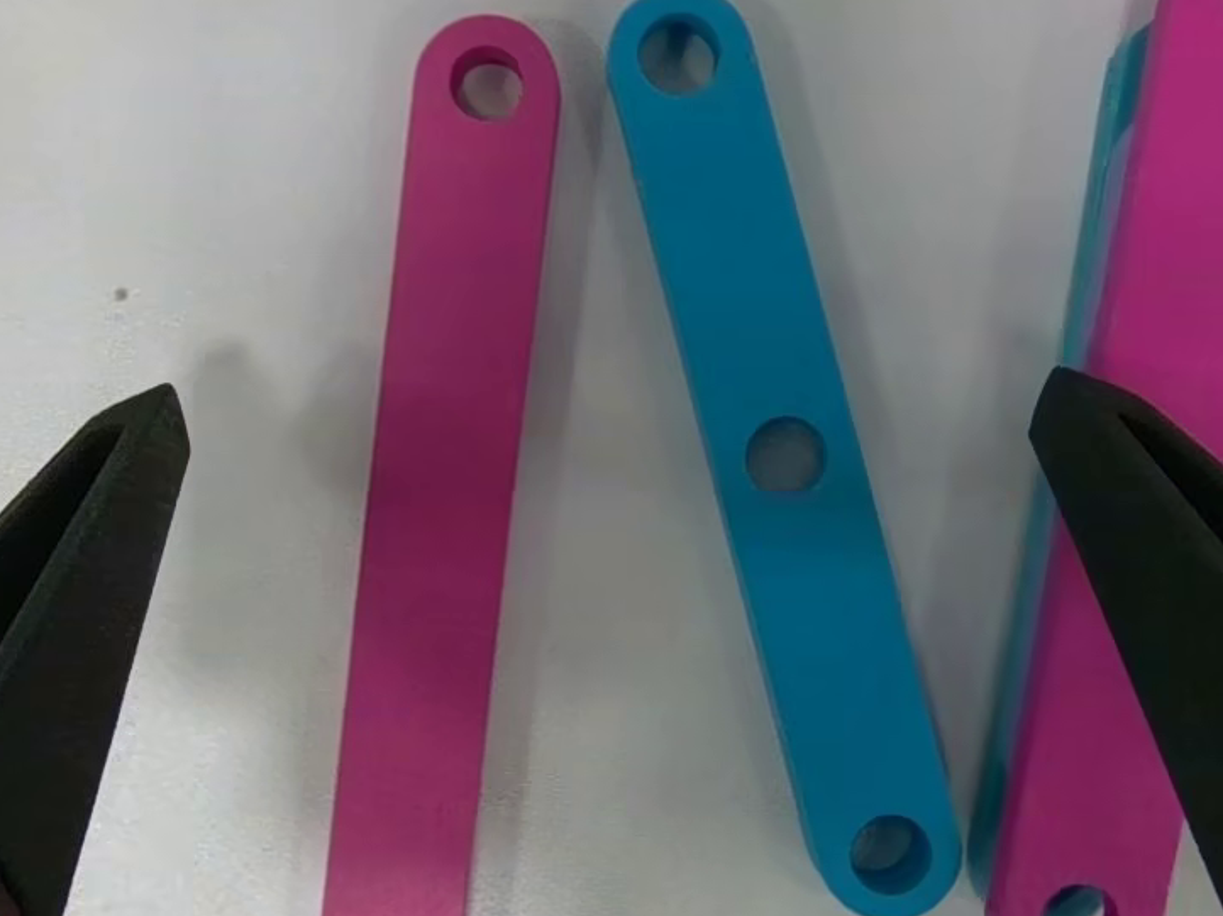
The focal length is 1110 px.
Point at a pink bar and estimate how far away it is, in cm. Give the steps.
Pixel: (476, 160)
Opposite edges: (365, 523), (508, 539)
Size in the image = √((508 − 365)² + (539 − 523)²) = 144 px
Real size ≈ 1.8 cm
Distance from the camera = focal length × real size ÷ size in the image = 1110 × 1.8 ÷ 144 = 13.9 cm
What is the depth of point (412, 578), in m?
0.136
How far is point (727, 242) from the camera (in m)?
0.134
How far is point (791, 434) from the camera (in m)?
0.139
